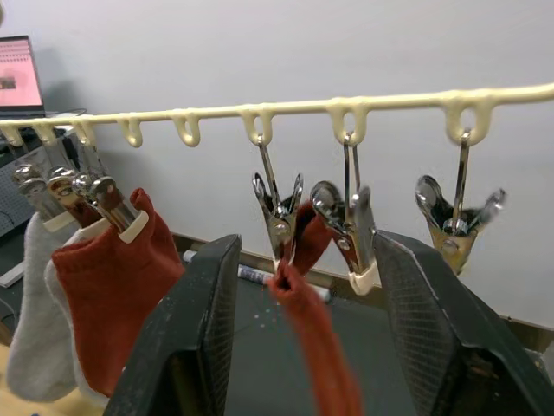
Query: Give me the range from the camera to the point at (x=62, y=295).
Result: 22.3 centimetres.
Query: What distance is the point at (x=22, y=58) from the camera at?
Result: 105.2 centimetres.
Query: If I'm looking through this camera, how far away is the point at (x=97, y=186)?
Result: 19.2 centimetres.
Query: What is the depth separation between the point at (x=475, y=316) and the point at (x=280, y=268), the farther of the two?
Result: 11.1 centimetres.
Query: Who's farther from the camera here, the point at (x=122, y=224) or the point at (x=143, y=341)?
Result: The point at (x=122, y=224).
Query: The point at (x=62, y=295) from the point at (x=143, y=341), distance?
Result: 20.3 centimetres.
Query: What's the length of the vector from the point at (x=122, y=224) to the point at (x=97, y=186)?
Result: 3.0 centimetres.
